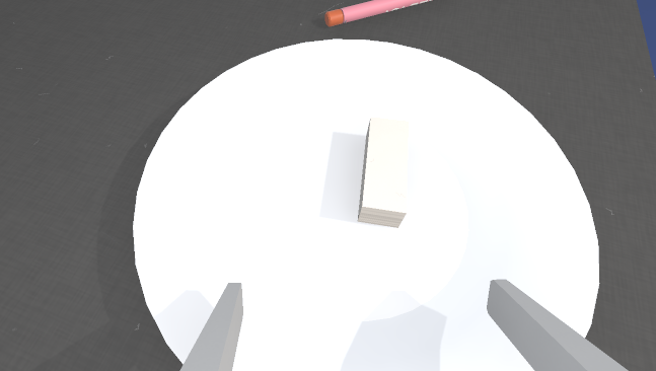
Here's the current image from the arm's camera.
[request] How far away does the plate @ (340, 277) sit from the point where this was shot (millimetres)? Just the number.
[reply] 161
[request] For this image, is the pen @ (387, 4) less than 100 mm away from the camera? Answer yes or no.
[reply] No.
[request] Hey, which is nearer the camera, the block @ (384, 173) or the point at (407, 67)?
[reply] block @ (384, 173)
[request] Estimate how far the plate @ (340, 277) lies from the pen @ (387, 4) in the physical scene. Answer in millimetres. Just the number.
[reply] 202
